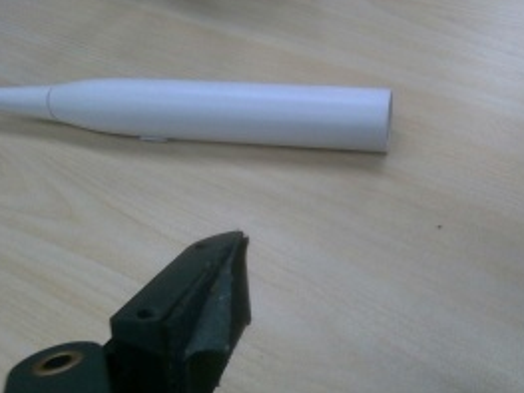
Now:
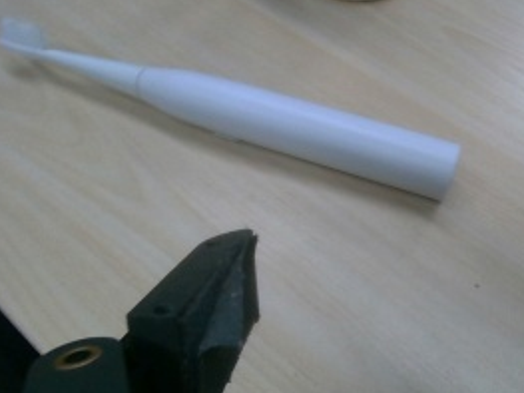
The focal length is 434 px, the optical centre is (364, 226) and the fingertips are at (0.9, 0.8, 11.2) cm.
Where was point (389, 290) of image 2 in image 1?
[347, 250]
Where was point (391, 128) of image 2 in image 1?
[316, 88]
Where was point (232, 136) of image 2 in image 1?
[160, 136]
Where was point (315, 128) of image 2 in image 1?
[239, 105]
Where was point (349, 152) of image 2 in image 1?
[279, 121]
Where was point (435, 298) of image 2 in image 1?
[397, 248]
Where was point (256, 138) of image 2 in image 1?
[184, 132]
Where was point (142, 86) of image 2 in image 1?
[54, 105]
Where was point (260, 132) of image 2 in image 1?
[184, 123]
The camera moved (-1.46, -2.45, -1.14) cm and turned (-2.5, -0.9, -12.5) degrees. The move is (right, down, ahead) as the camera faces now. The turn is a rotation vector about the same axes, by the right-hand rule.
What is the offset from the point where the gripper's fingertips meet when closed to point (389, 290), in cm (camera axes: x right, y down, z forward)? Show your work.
Match in image 1: (347, 250)
Lens distortion: small
Without the rotation = (347, 250) rotated by (2.5, 0.9, 12.5) degrees = (351, 228)
Disparity in y = 228 - 290 = -62 px
Pixels from centre = 228 - 226 = 2 px
Depth = (focal length * move down - pixels from centre * move ahead) / disparity = (434 * (-2.45) - 2 * (-1.14)) / (-62) = (-1063.3 - (-2.28)) / (-62) = -1061.02 / (-62) = 17.1 cm
Right of the camera = (x - centre x) * depth / focal length = (389 - 364) * 17.1 / 434 = 1.0 cm
Down from the camera = (y - centre y) * depth / focal length = (290 - 226) * 17.1 / 434 = 2.5 cm
Offset = (right, down, depth) - fingertips = (1.0, 2.5, 17.1) - (0.9, 0.8, 11.2) = (0.1, 1.7, 5.9) cm
Would closing now pinch that exact spot? no
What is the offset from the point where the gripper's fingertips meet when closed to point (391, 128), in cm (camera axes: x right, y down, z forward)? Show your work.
Match in image 1: (316, 88)
Lens distortion: small
Without the rotation = (316, 88) rotated by (2.5, 0.9, 12.5) degrees = (356, 61)
Disparity in y = 61 - 128 = -67 px
Pixels from centre = 61 - 226 = -165 px
Depth = (focal length * move down - pixels from centre * move ahead) / disparity = (434 * (-2.45) - (-165) * (-1.14)) / (-67) = (-1063.3 - 188.1) / (-67) = -1251.4 / (-67) = 18.7 cm
Right of the camera = (x - centre x) * depth / focal length = (391 - 364) * 18.7 / 434 = 1.2 cm
Down from the camera = (y - centre y) * depth / focal length = (128 - 226) * 18.7 / 434 = -4.2 cm
Offset = (right, down, depth) - fingertips = (1.2, -4.2, 18.7) - (0.9, 0.8, 11.2) = (0.3, -5.0, 7.5) cm
Would closing now pinch that exact spot? no
